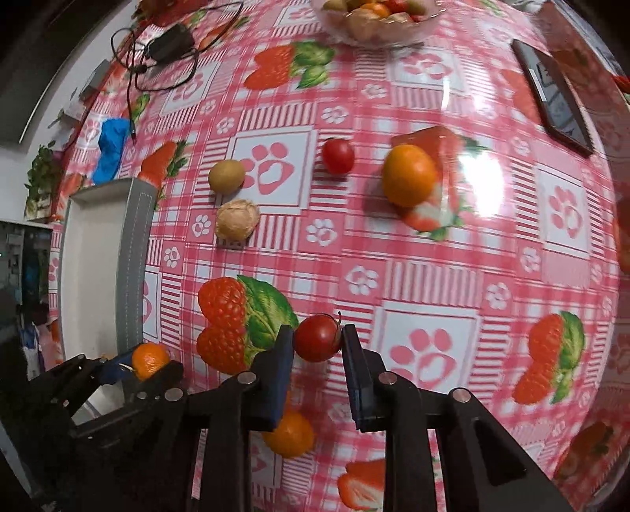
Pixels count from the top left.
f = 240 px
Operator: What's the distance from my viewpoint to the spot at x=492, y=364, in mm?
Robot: 126
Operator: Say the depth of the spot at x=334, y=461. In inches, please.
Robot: 5.7
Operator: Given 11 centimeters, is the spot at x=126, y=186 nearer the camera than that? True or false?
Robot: false
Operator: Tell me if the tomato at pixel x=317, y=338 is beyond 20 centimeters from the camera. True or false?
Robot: false
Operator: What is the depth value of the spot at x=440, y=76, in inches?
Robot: 5.5
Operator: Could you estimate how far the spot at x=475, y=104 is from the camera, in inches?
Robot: 5.2
